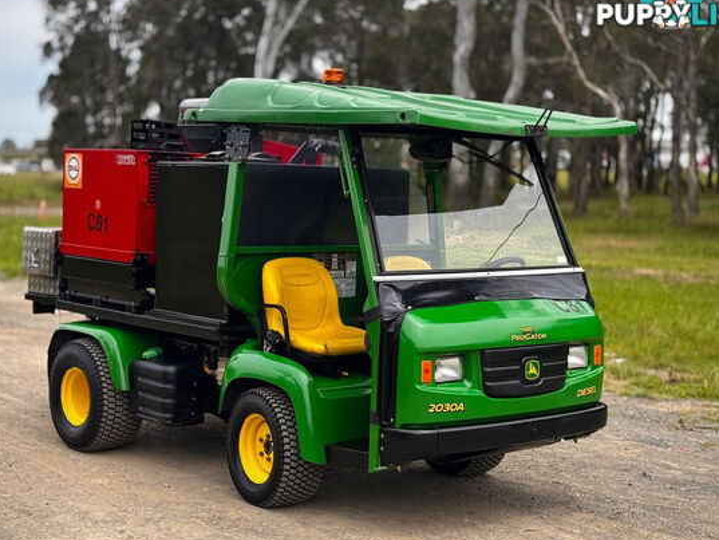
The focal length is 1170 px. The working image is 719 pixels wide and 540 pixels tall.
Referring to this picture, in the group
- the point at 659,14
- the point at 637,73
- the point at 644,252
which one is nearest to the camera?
the point at 644,252

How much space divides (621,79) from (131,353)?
38383 millimetres

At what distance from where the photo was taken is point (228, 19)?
178 ft

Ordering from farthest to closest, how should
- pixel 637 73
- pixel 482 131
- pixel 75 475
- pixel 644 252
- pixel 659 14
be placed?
pixel 637 73
pixel 659 14
pixel 644 252
pixel 75 475
pixel 482 131

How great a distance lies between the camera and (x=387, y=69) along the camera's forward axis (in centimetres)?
5068

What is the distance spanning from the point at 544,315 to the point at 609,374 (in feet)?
18.2

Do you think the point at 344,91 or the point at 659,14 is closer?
the point at 344,91

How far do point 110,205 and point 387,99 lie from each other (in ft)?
8.21

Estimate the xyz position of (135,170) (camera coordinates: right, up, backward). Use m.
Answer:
(-1.53, 0.68, -7.94)

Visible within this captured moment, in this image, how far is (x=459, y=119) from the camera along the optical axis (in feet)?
20.3

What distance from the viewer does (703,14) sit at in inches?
1446

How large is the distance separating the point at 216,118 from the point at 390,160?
3.70ft

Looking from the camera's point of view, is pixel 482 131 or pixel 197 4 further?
pixel 197 4

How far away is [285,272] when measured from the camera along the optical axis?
287 inches

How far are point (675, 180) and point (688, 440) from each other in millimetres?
31950

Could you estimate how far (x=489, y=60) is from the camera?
46.9 metres

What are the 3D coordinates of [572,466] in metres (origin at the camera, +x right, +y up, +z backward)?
(1.50, -1.39, -8.28)

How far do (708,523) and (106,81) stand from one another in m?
55.6

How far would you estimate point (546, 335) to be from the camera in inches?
263

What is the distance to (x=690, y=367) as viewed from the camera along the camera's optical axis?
12.2 metres

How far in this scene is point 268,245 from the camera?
289 inches

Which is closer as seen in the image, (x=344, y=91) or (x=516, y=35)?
(x=344, y=91)

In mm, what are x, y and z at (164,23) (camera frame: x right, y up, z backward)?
(-9003, 11348, -53614)
